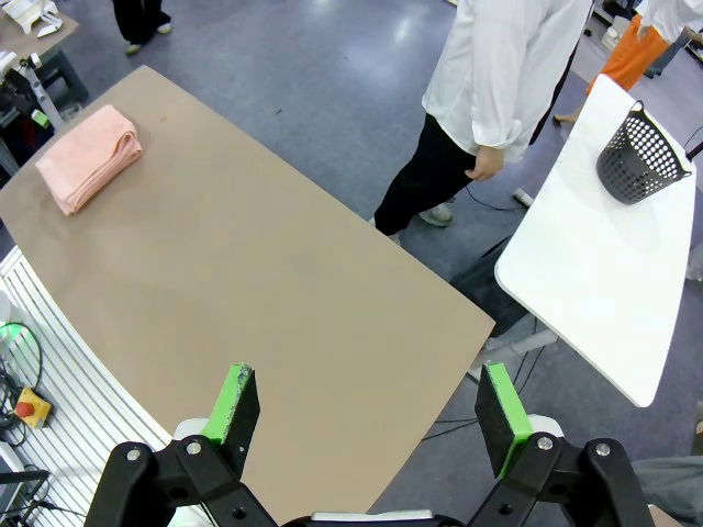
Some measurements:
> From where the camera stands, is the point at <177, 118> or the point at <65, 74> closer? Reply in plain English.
Of the point at <177, 118> and the point at <65, 74>, the shallower in depth is the point at <177, 118>.
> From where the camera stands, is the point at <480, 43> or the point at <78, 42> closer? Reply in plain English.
Of the point at <480, 43> and the point at <78, 42>, the shallower in depth is the point at <480, 43>.
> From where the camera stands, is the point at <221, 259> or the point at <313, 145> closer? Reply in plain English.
Of the point at <221, 259> and the point at <313, 145>, the shallower in depth is the point at <221, 259>.
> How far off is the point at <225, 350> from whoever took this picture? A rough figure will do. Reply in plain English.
The distance from the camera to the point at <225, 350> is 72 cm.
